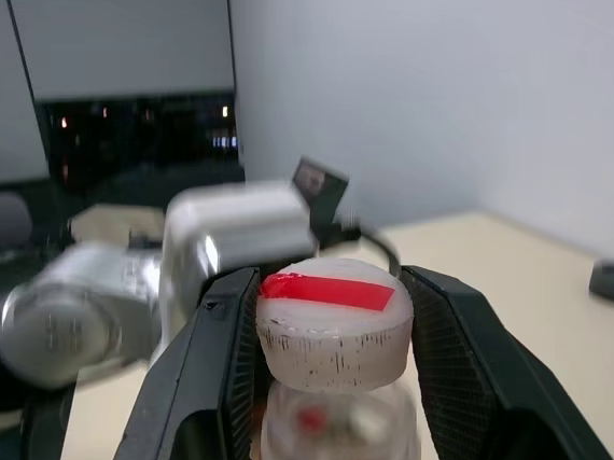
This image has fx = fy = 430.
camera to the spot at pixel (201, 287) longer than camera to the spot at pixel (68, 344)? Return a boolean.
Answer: False
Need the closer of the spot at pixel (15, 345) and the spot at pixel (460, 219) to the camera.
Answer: The spot at pixel (15, 345) is in front.
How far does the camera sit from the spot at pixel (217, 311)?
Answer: The camera is 76 mm from the spot at pixel (217, 311).
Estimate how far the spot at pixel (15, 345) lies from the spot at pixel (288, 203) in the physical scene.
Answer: It comes to 174 mm.
